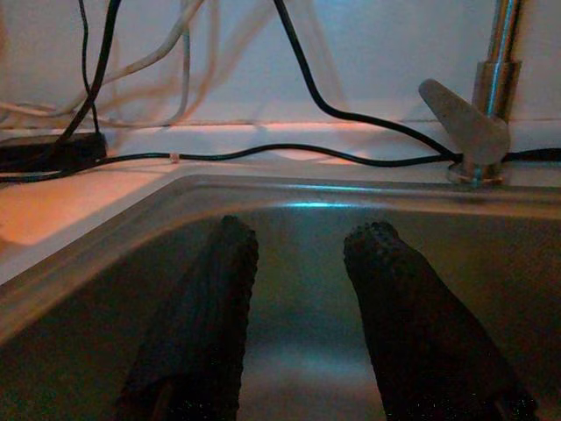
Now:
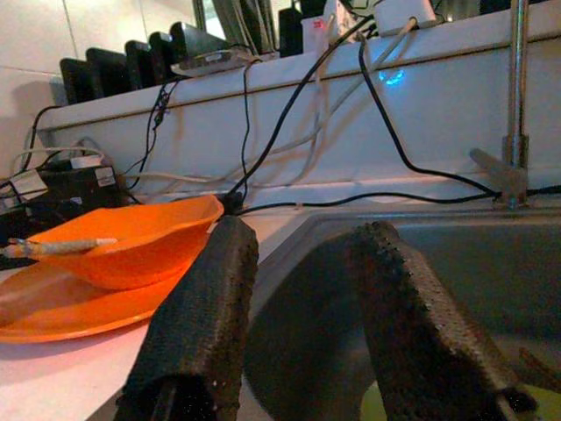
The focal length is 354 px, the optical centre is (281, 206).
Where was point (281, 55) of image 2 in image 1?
out of view
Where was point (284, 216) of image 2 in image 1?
[148, 173]
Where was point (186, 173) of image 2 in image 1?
[25, 100]
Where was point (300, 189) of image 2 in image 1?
[183, 133]
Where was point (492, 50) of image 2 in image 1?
out of view
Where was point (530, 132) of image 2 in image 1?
[524, 58]
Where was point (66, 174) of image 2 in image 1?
out of view
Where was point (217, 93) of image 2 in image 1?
out of view
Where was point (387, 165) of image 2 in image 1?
[303, 102]
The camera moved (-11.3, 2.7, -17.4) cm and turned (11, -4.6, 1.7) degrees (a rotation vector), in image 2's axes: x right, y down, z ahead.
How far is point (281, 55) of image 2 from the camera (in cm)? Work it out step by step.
In image 1: out of view, so can't triangulate
Depth ≈ 58.9 cm
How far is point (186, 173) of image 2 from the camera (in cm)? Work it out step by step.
In image 1: (25, 100)
Lens distortion: small
With the camera's turn undone = (25, 100) rotated by (-11, 4.6, -1.7) degrees = (72, 181)
Shift in x = 72 - 186 = -114 px
Pixels from centre = 72 - 281 = -209 px
Depth = (focal length * move right - pixels from centre * move ahead) / shift = (354 * (-11.3) - (-209) * (-17.4)) / (-114) = (-4000.2 - 3636.6) / (-114) = -7636.8 / (-114) = 67.0 cm
